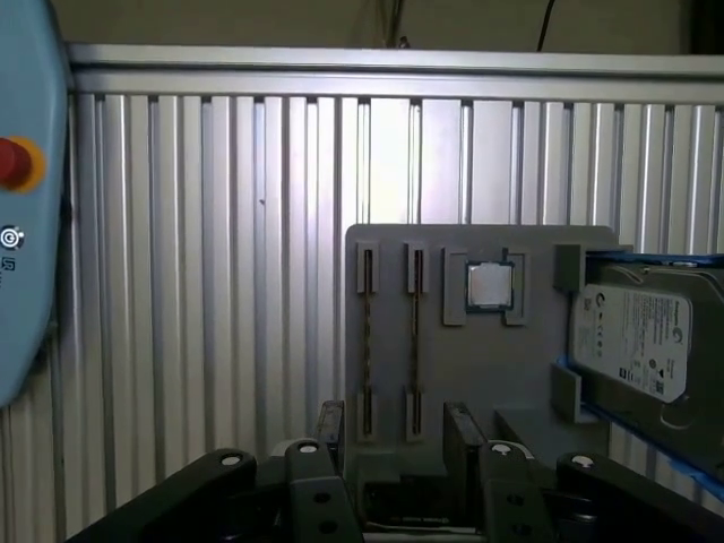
Operator: After releasing the processor chip located at (489, 285), which way in the camera image should the wrist move to get to the teach pendant located at (23, 226), left or right?
Robot: Left
Operator: If the processor chip located at (489, 285) and the teach pendant located at (23, 226) were both pushed leftward across the camera's view, which of the processor chip located at (489, 285) or the teach pendant located at (23, 226) would be in the lead?
Robot: The teach pendant
